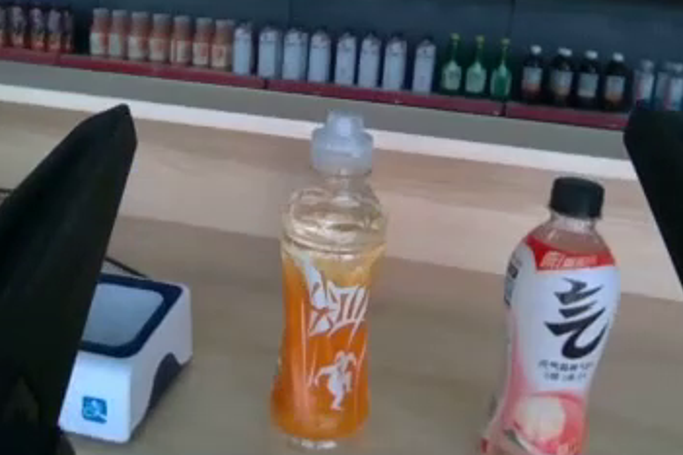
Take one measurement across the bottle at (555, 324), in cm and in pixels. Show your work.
True span: about 5.3 cm
Endpoints: (507, 317), (607, 332)
Apparent span = sqrt((607 - 507)^2 + (332 - 317)^2) = 101 px
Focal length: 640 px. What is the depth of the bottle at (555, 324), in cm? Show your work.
Depth = focal length * true span / apparent span = 640 * 5.3 / 101 = 33.6 cm
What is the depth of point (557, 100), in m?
2.17
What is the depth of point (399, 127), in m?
0.62
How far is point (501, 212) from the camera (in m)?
0.69
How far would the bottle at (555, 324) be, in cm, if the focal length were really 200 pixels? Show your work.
Depth = focal length * true span / apparent span = 200 * 5.3 / 101 = 10.5 cm
